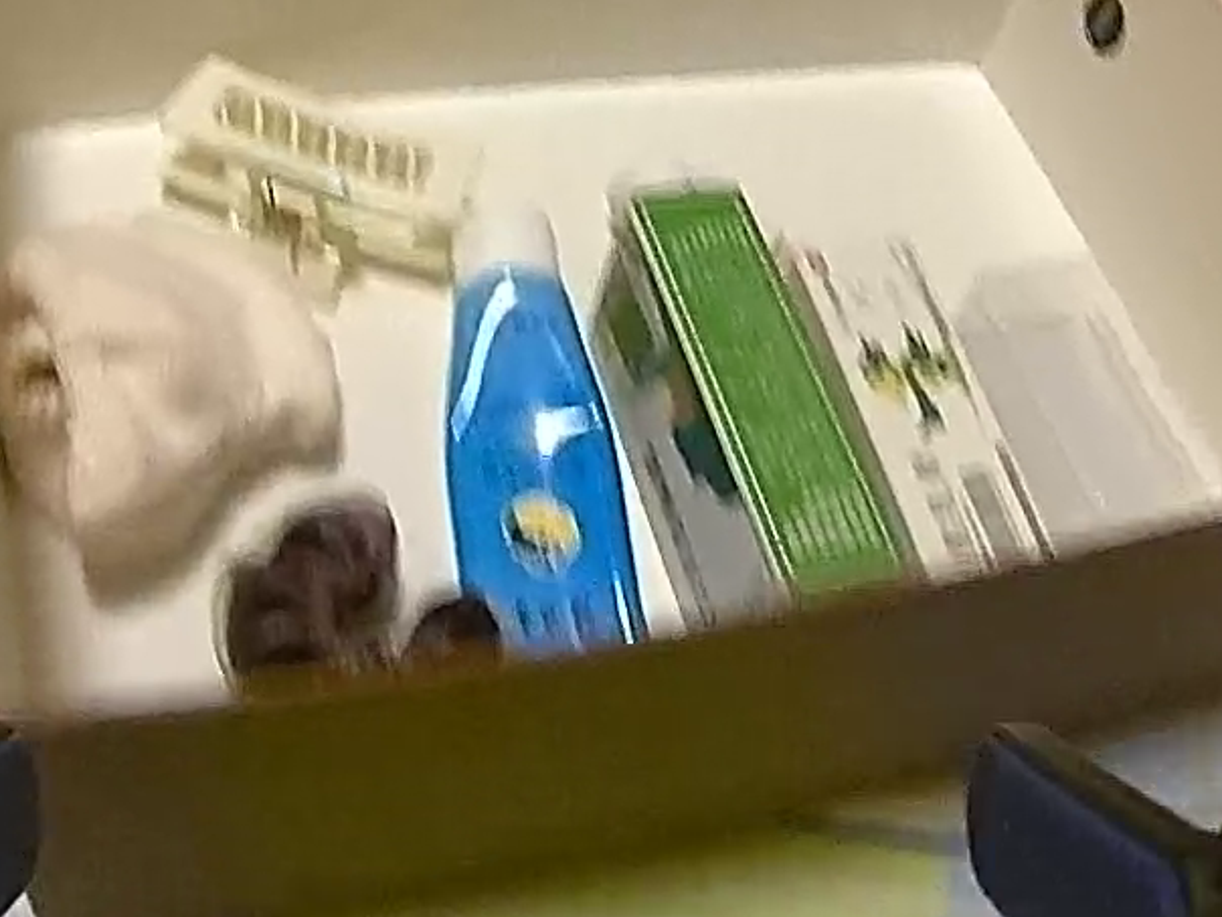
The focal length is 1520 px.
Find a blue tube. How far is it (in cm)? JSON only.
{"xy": [533, 436], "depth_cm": 36.4}
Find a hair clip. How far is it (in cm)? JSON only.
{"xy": [320, 162], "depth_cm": 39.8}
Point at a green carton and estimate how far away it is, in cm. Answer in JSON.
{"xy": [755, 395], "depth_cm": 33.3}
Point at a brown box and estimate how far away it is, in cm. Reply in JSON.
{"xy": [462, 810], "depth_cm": 26.2}
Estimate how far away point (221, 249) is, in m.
0.38
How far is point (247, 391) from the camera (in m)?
0.34
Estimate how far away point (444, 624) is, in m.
0.32
